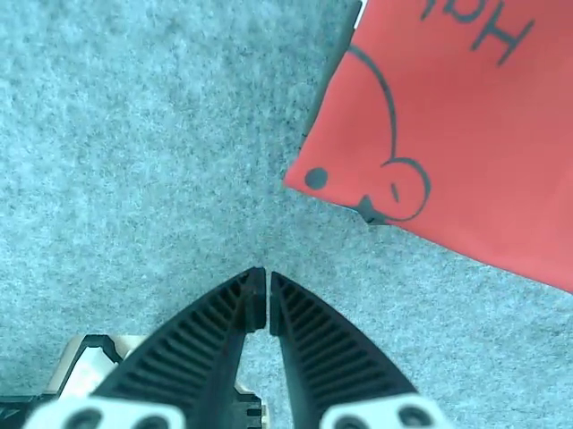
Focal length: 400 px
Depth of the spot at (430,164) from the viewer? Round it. That's 17 cm.
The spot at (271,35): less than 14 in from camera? yep
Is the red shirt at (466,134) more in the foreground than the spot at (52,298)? yep
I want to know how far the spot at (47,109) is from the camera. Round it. That's 21 cm.
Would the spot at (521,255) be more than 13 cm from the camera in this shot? yep
